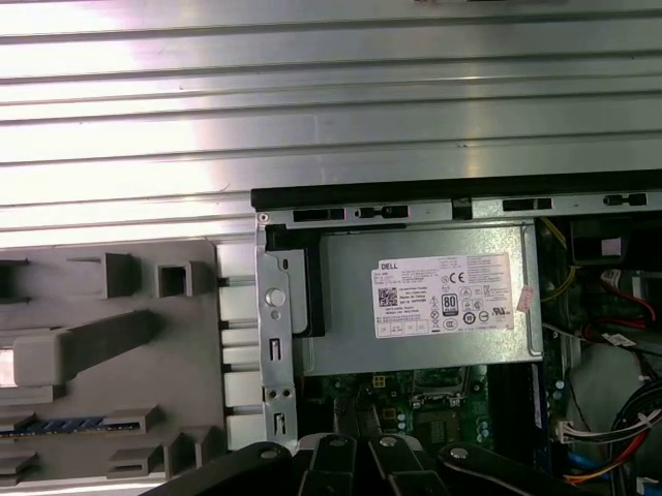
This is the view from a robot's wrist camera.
depth to the case wall at (277, 342) (centimeters): 21
the power supply at (424, 311) depth from viewpoint (centimeters): 23
range to the spot at pixel (619, 60) (centimeters): 39
the spot at pixel (374, 302) depth estimate (centimeters): 22
distance camera to the spot at pixel (582, 445) (centimeters): 35
depth to the spot at pixel (84, 35) (centimeters): 39
3D distance between the power supply at (424, 311) and the case wall at (277, 342) (centimeters): 8
